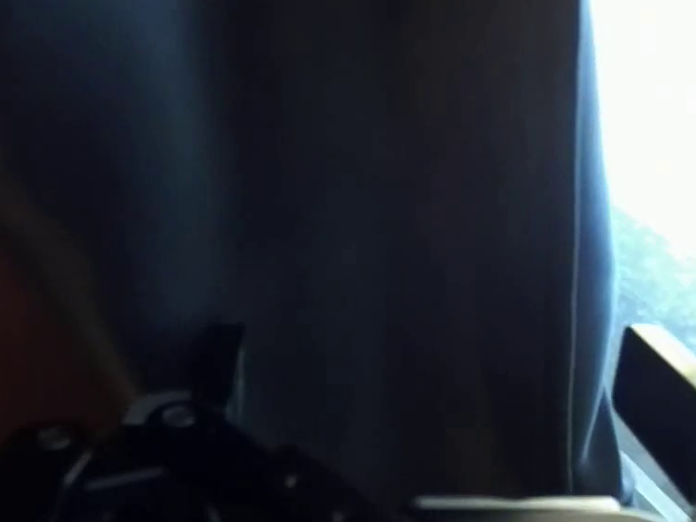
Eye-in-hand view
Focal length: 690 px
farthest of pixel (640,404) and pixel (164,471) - pixel (640,404)
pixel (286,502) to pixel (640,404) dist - 0.099 m
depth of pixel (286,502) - 0.085 m
